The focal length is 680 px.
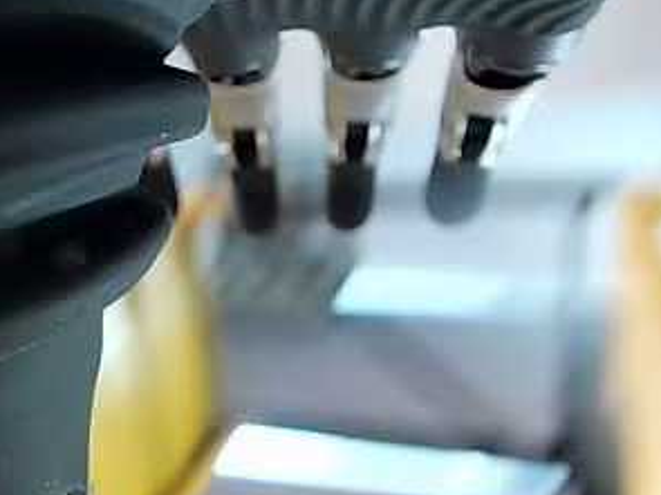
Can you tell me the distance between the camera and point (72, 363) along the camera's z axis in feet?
0.240

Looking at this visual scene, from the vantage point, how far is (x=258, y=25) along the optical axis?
108 mm

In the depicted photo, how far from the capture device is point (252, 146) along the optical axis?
7.04 inches

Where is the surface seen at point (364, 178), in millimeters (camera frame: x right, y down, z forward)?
(9, -20, 201)

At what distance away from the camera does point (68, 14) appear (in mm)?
54

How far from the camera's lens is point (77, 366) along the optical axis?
0.242 ft

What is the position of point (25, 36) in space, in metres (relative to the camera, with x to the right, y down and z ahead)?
(-0.024, -0.017, 0.053)

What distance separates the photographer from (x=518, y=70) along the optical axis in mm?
130

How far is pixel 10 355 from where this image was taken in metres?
0.059

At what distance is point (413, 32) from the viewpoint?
0.117 meters

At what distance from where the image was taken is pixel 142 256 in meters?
0.073
